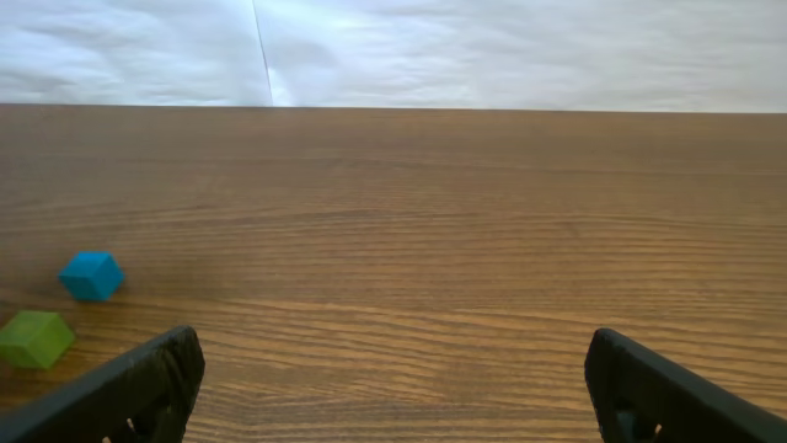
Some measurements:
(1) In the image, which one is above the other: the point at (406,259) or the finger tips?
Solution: the point at (406,259)
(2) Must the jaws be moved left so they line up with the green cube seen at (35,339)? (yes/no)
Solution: yes
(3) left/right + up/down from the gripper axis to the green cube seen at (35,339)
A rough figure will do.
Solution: left 225 millimeters and down 107 millimeters
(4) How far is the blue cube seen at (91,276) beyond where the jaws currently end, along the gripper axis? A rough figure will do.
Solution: 168 millimeters
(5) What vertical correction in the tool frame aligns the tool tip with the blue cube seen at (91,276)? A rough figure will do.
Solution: down 101 millimeters
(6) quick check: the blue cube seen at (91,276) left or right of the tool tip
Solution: left
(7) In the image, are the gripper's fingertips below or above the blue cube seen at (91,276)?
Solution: below
